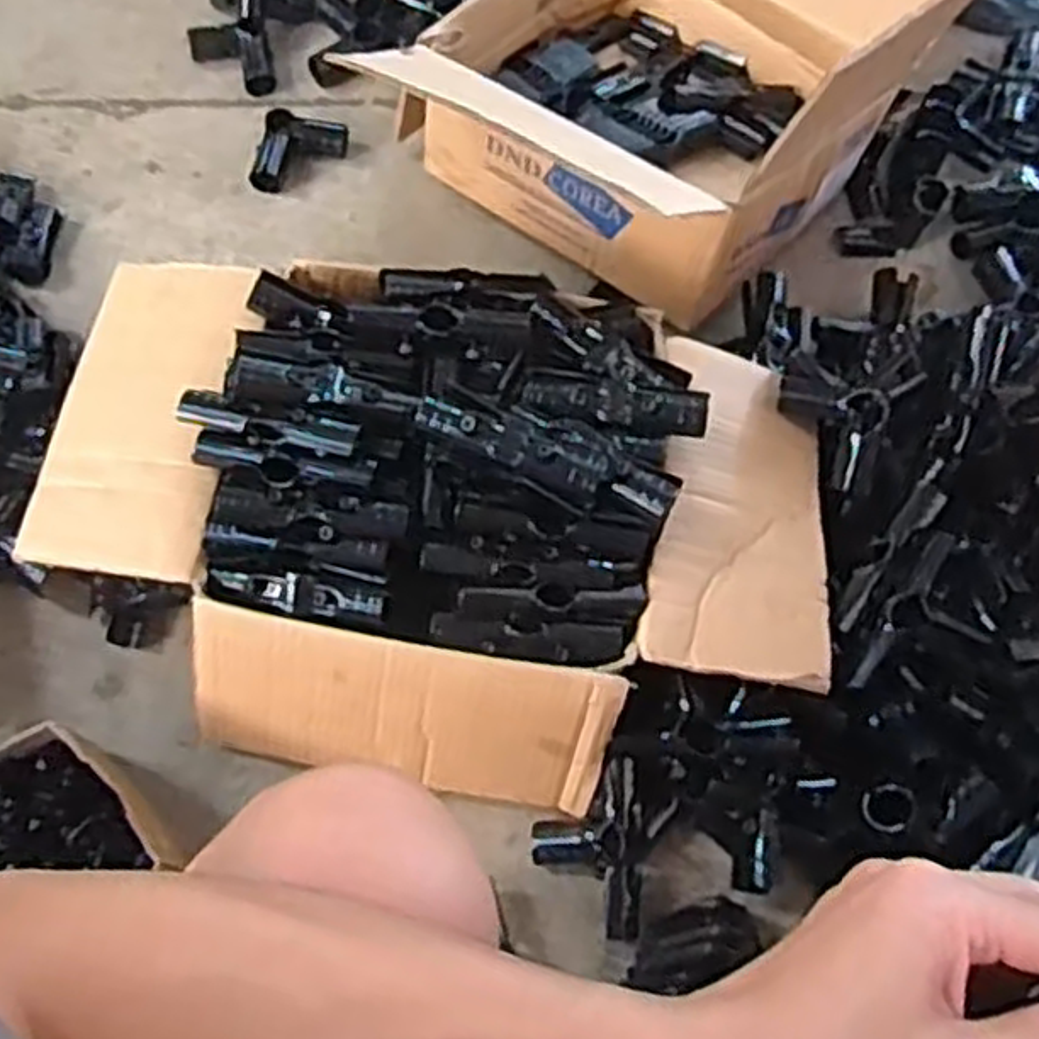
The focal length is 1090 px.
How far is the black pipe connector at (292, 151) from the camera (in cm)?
106.2
